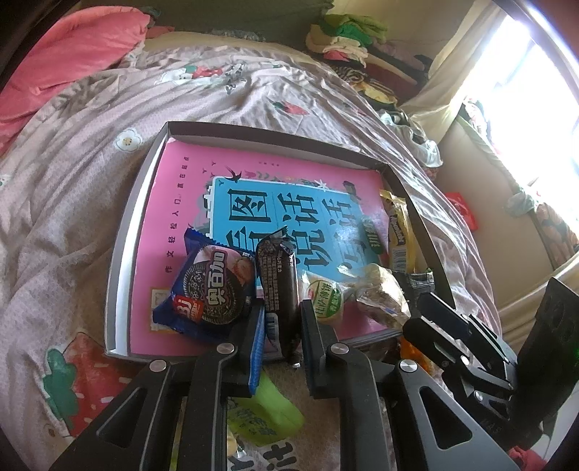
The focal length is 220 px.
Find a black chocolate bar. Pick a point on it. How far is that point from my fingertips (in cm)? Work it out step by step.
Where the fingertips would meet: at (284, 306), depth ≈ 13.1 cm
Black chocolate bar: at (277, 279), depth ≈ 11.2 cm
Forward = object depth - fingertip depth = 11.2 - 13.1 = -1.9 cm
Right of the fingertips ≈ -0.4 cm
Down from the fingertips ≈ -1.9 cm
Distance = √(forward² + right² + down²) = √((-1.9)² + (-0.4)² + (-1.9)²) = 2.7 cm
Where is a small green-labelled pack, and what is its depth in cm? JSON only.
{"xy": [324, 297], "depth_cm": 14.6}
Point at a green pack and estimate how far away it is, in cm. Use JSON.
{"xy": [264, 413], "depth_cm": 10.2}
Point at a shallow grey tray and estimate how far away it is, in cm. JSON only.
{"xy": [119, 254], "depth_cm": 11.7}
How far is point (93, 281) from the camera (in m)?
0.12
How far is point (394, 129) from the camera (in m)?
1.12
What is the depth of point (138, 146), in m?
0.19
